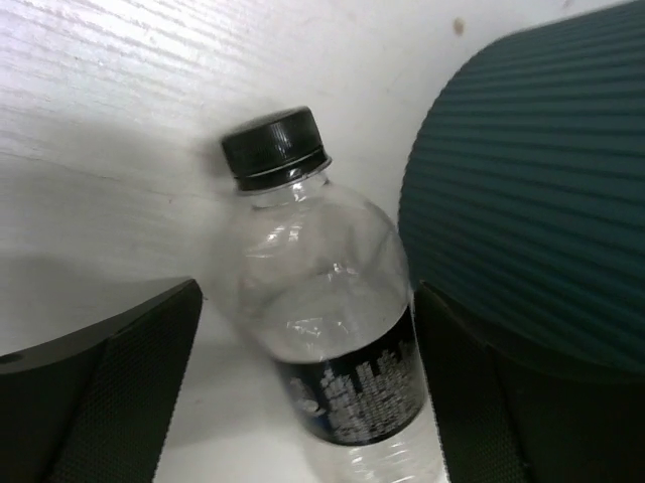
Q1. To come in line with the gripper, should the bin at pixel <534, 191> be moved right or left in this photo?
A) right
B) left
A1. B)

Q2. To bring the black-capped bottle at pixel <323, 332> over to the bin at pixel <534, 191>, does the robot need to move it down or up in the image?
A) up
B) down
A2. A)

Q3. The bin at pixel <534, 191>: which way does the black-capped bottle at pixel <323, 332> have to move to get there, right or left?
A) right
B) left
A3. A)

